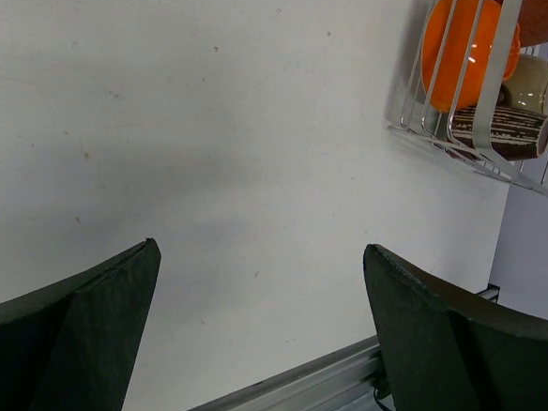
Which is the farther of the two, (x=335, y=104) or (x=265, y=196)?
(x=335, y=104)

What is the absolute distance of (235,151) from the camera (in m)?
0.28

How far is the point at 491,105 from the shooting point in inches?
11.13

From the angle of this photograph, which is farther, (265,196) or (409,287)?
(265,196)

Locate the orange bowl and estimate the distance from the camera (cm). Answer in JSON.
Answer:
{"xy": [464, 49], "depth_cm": 33.1}

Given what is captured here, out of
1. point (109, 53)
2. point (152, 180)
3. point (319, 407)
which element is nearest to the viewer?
point (109, 53)

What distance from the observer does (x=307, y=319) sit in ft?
1.21

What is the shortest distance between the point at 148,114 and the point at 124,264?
0.14 meters

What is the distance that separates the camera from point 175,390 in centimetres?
28.5

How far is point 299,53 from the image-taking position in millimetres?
295

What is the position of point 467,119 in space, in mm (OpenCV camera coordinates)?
(212, -94, 398)

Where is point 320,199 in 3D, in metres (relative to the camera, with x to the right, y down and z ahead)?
(0.043, -0.006, 0.344)

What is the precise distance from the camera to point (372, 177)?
0.39 m

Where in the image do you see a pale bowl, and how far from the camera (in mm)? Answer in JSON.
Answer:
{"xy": [539, 83], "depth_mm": 413}

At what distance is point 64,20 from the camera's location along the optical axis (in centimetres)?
19.2

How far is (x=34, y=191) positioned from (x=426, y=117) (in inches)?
15.59

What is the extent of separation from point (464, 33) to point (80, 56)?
1.037 ft

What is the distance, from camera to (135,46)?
0.22m

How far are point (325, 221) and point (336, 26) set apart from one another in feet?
0.57
